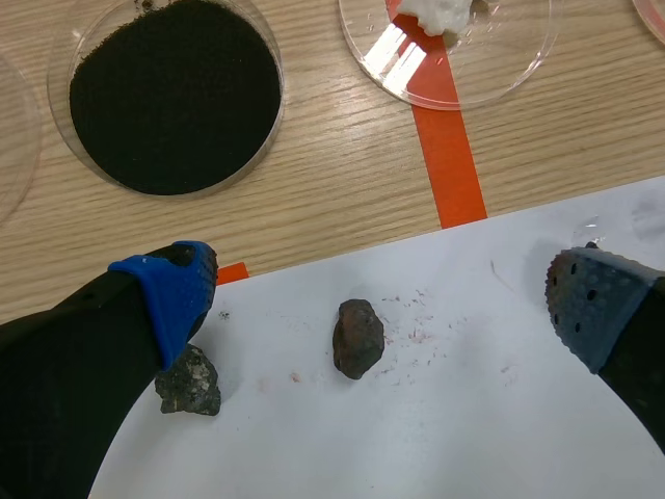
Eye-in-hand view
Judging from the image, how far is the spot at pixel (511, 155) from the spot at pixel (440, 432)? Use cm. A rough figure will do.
12 centimetres
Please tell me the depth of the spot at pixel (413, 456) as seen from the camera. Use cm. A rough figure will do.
17 centimetres
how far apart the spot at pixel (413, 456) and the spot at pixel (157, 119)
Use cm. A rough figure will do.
17 centimetres
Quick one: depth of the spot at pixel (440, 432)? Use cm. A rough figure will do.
17 centimetres
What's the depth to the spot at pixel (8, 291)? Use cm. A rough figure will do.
16 centimetres
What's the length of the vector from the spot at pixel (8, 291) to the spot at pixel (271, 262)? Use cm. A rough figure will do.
10 centimetres
